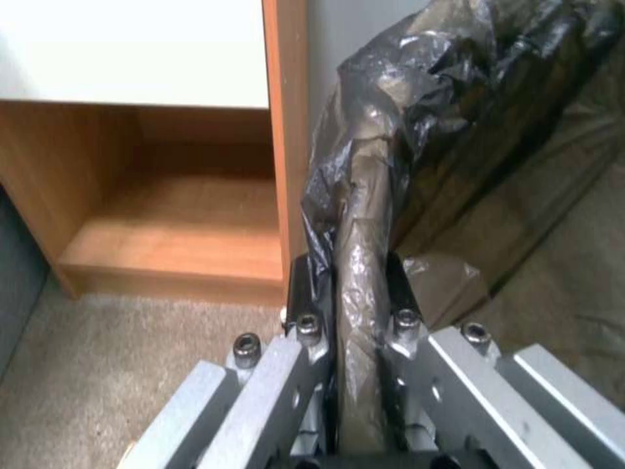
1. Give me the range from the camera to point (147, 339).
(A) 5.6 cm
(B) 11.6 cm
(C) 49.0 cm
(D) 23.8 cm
C
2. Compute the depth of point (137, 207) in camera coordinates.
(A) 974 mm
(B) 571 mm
B
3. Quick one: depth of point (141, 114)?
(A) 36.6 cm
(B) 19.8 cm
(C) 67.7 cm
C
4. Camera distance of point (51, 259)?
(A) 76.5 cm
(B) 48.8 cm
B
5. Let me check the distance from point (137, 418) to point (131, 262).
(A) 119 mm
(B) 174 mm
B
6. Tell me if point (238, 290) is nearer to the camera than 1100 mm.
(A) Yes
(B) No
A
